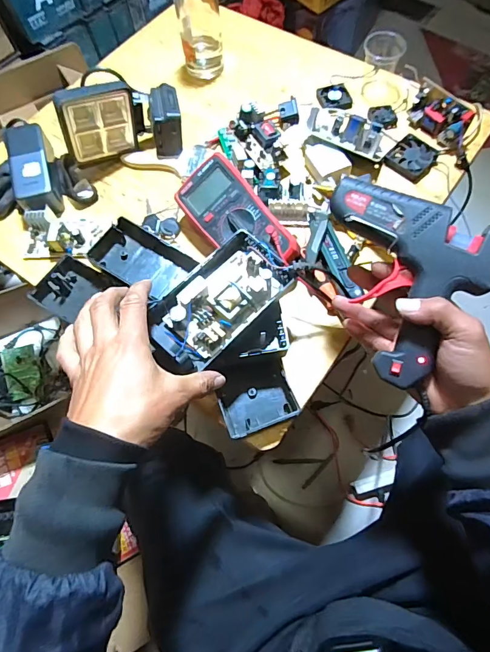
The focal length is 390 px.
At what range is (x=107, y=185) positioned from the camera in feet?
2.061

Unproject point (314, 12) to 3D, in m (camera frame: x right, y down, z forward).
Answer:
(0.239, -1.071, 1.363)

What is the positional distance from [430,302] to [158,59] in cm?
68.7

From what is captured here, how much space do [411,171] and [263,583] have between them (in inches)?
23.82

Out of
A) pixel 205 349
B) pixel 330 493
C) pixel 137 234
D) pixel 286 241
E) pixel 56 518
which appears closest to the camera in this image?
pixel 56 518

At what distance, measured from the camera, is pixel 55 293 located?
21.25 inches

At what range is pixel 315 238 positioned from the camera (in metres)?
0.517

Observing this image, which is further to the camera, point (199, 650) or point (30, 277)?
point (30, 277)

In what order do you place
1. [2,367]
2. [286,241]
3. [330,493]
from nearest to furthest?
[286,241]
[330,493]
[2,367]

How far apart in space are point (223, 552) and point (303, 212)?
47.1cm

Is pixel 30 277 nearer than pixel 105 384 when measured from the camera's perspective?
No

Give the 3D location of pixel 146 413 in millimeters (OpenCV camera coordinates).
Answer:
(-77, 68, 301)

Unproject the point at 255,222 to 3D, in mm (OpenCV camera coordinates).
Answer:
(13, -133, 504)

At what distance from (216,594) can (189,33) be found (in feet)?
2.851

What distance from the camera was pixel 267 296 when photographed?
0.450 meters

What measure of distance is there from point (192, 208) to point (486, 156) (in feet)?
3.896

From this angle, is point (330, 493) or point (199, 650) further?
point (330, 493)

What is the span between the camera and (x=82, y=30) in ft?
3.929

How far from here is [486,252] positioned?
12.98 inches

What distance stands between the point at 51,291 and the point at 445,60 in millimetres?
1693

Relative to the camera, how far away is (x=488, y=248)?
1.080 feet

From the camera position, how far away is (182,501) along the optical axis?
511mm

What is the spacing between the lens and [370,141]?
0.569 metres
